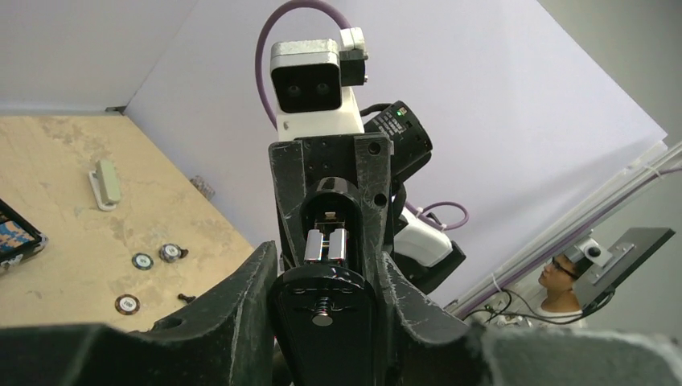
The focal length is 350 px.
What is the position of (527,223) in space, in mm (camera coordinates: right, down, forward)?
(446, 67, 848)

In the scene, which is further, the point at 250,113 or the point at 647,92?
the point at 647,92

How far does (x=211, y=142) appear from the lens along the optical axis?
95.9 cm

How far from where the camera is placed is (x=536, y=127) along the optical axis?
80.1 centimetres

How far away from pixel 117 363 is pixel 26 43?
0.89 m

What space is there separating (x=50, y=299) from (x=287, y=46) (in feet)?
1.88

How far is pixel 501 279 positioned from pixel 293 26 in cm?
79.5

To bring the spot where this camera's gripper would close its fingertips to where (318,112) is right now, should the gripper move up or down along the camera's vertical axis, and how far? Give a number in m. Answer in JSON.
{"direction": "up", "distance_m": 0.080}

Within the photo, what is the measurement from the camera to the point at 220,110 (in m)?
0.93

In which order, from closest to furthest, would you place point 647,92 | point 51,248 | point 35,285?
point 35,285 → point 51,248 → point 647,92

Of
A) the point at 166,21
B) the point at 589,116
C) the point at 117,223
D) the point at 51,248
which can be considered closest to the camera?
the point at 51,248

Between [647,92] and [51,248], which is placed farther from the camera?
[647,92]

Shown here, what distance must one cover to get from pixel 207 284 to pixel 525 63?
0.87 m

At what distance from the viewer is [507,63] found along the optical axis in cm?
78.7

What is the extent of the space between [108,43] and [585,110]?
108.7 cm

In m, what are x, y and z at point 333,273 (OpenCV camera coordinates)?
(-0.004, 0.024, 0.109)

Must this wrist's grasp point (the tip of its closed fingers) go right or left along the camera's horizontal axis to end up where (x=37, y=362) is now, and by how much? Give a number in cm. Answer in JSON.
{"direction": "left", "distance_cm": 2.0}

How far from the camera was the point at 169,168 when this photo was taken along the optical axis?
934mm

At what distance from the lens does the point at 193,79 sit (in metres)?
0.93

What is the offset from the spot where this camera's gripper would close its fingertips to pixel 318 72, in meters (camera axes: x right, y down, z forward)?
(-0.009, -0.098, 0.057)

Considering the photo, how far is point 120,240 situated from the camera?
670mm

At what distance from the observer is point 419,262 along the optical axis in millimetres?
539

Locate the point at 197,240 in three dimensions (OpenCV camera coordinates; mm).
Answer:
(-357, 107, 825)

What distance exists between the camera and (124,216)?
28.21 inches

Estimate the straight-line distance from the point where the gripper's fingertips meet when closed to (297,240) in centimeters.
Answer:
5.3

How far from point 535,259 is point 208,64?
0.95 m
